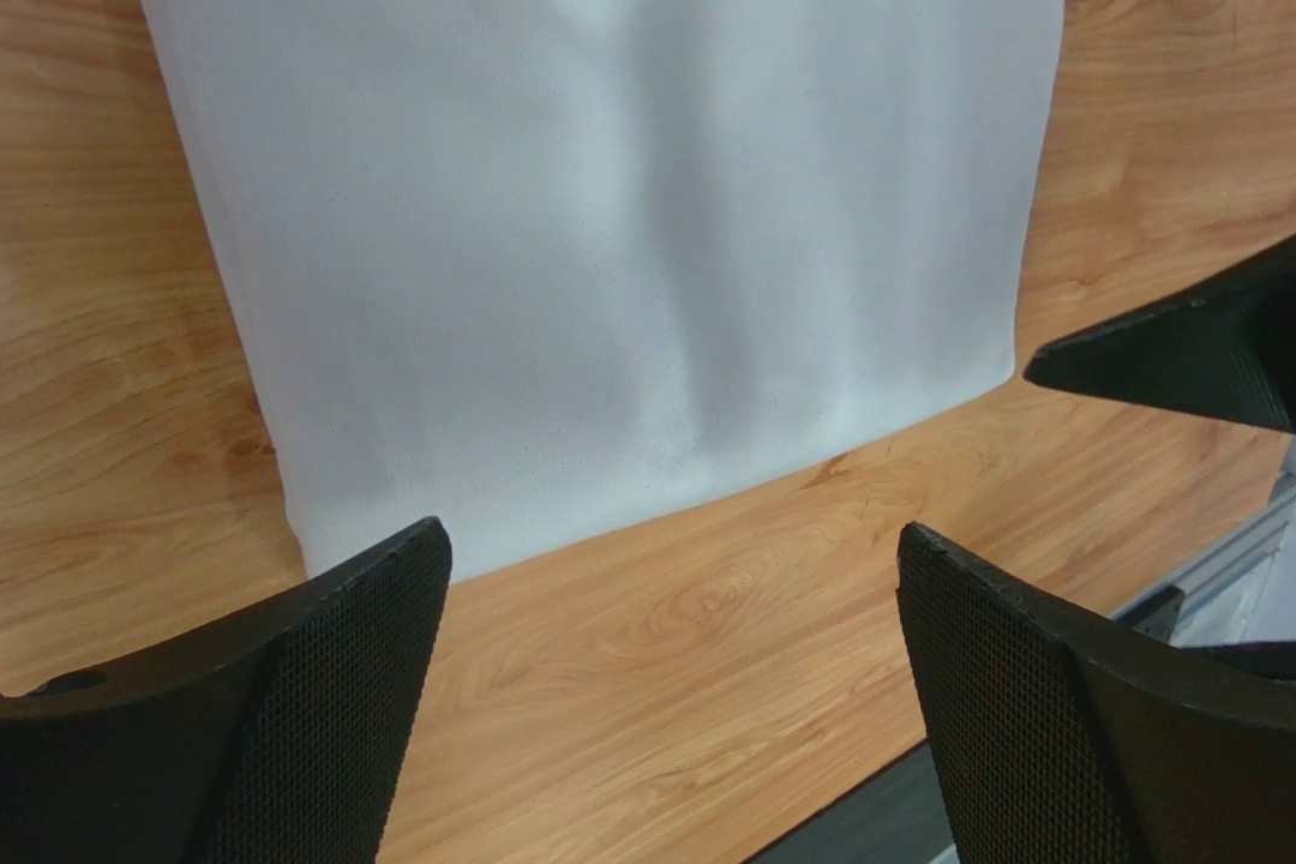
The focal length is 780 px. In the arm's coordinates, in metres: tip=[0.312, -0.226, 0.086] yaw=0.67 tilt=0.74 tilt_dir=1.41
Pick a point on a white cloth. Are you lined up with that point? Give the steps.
White cloth: pixel (618, 229)
Spot straight below the gripper: (510, 414)
Gap right in the picture ≈ 0.032 m
Gap up in the picture ≈ 0.046 m
Picture right, in the arm's axes = (cos(yaw), sin(yaw)) = (cos(0.67), sin(0.67)) = (0.784, 0.621)
Picture up, in the arm's axes = (-sin(yaw), cos(yaw)) = (-0.621, 0.784)
Move = gap right × picture right + gap up × picture up = 0.032 × (0.784, 0.621) + 0.046 × (-0.621, 0.784) = (-0.003, 0.056) m
Target = tip + move = (0.312, -0.226) + (-0.003, 0.056) = (0.309, -0.170) m
Distance to move = √((-0.003)² + 0.056²) = 0.056 m
Lined up (within 0.02 m)? 0.056 ≥ 0.02, so no
